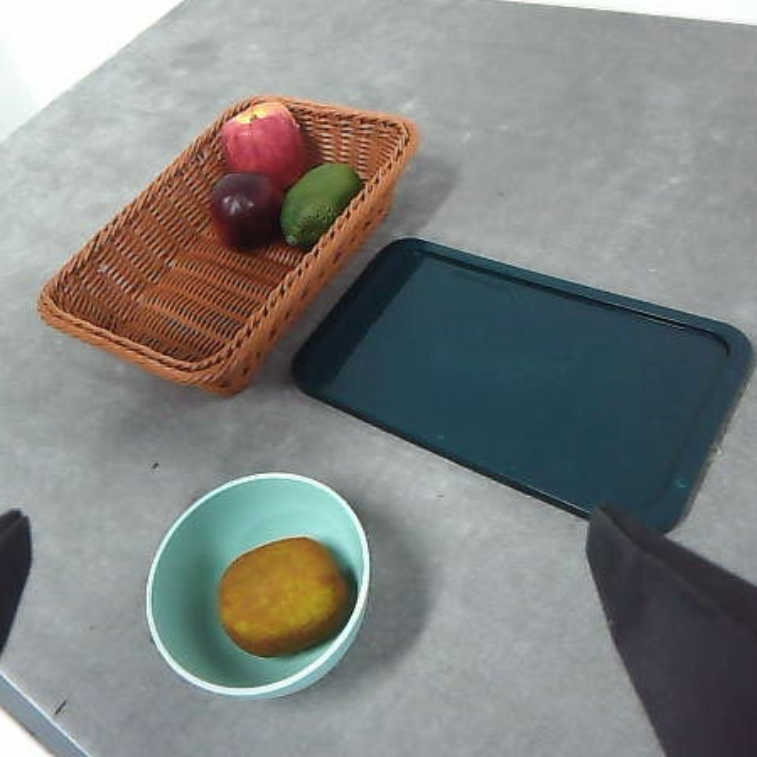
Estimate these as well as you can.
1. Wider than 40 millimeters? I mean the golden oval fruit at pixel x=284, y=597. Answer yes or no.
Yes
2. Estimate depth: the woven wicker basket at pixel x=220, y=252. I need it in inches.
Estimated at 25.0 inches.
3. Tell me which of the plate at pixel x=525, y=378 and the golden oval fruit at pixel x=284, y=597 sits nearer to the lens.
The golden oval fruit, I think.
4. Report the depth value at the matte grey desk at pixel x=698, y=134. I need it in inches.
The camera is 24.0 inches from the matte grey desk at pixel x=698, y=134.
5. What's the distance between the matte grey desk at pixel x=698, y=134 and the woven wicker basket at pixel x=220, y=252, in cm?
roughly 39.6 centimeters
